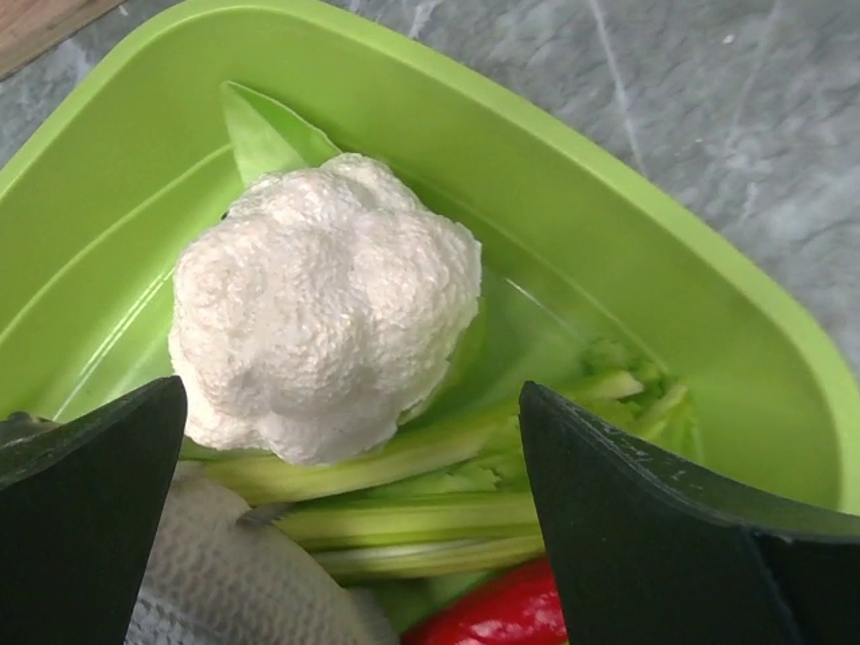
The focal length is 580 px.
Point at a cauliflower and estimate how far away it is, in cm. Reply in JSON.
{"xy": [327, 282], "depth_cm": 16.9}
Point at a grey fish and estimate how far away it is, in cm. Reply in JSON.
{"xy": [239, 590], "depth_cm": 17.2}
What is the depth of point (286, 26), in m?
0.198
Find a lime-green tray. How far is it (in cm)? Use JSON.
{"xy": [22, 325], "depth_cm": 24.0}
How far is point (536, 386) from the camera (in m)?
0.138
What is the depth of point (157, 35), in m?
0.202
